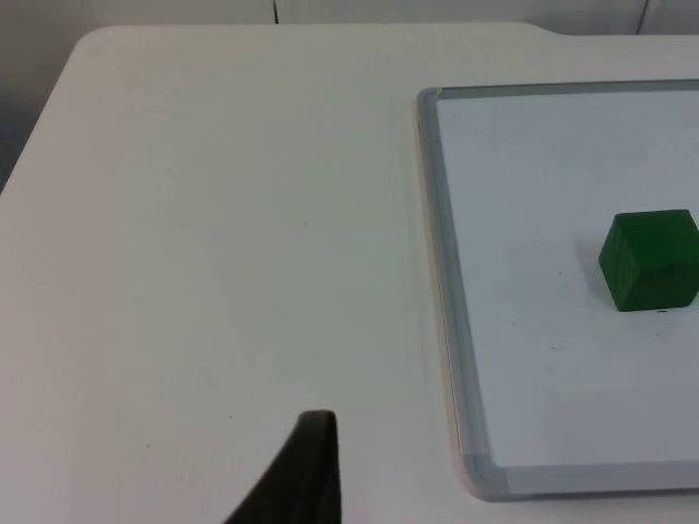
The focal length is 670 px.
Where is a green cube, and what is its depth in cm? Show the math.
Location: (651, 260)
Opposite edges: (646, 212), (653, 309)
Size in the image = sqrt((653 - 646)^2 + (309 - 212)^2) = 97 px
True size ≈ 6.5 cm
Distance from the camera = focal length * true size / size in the image = 670 * 6.5 / 97 = 44.9 cm
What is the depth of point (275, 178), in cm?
55.7
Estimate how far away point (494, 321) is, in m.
0.46
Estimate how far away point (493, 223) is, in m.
0.52
